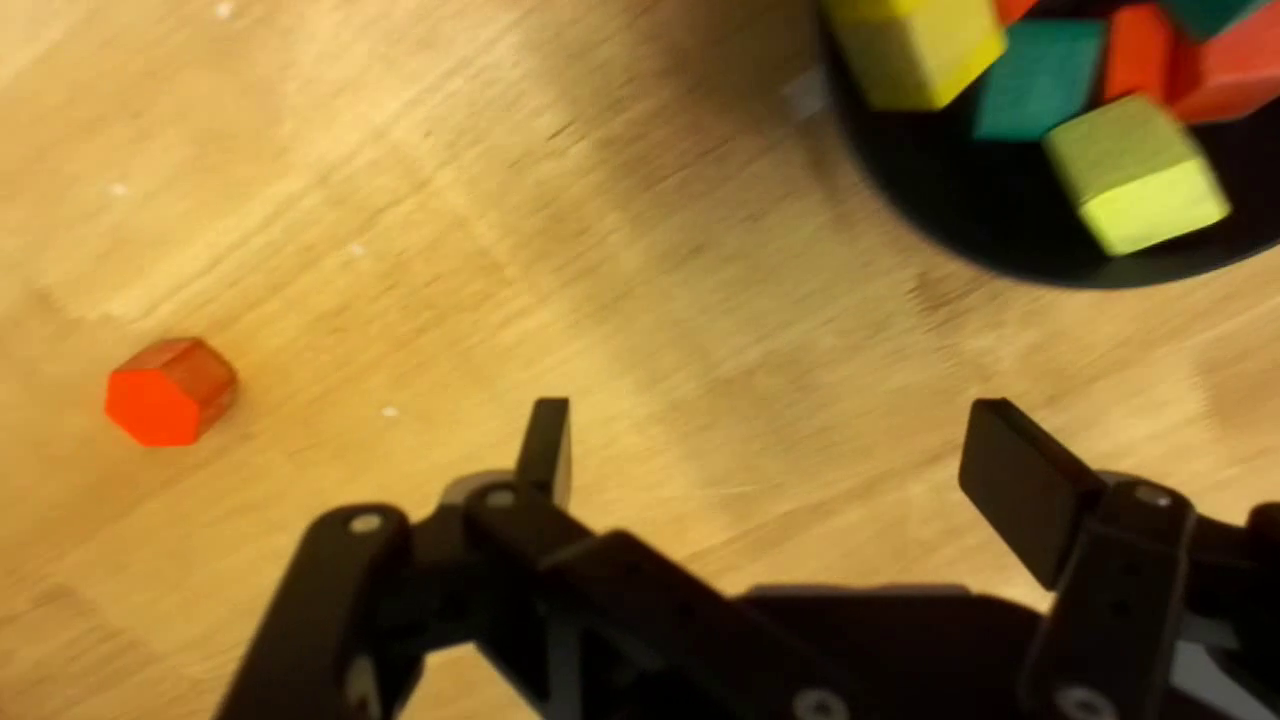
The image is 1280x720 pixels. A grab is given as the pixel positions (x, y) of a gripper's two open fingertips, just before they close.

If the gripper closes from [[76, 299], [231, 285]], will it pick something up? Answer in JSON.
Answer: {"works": false, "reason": "misses"}

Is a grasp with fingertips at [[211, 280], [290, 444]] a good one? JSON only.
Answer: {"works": false, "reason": "slips"}

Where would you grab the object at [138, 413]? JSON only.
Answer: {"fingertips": [[125, 325], [245, 432]]}

